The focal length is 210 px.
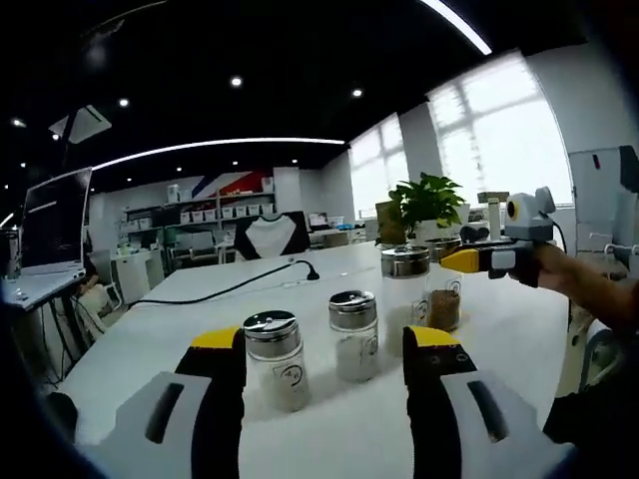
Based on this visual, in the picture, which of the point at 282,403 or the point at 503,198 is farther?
the point at 503,198

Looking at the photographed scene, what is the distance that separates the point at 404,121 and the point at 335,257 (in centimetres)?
291.1

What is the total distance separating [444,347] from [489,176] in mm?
2601

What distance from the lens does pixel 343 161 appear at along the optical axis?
4.656m

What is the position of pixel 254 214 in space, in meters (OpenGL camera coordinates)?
(-1.742, 0.563, -4.875)

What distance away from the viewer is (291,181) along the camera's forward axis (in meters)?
5.360

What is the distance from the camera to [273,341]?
0.433ft

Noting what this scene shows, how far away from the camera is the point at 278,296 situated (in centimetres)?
46.8

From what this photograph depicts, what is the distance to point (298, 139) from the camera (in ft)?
11.992

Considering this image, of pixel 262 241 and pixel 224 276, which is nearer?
pixel 224 276

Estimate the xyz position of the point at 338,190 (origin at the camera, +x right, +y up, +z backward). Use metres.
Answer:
(0.321, 1.156, -5.060)

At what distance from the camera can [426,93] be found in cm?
225.6

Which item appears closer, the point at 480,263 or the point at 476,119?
the point at 480,263

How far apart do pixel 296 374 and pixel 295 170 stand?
18.727 ft

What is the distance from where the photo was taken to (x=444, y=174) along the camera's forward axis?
7.778 feet

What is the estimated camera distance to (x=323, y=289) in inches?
19.40

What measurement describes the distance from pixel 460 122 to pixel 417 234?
2149 millimetres

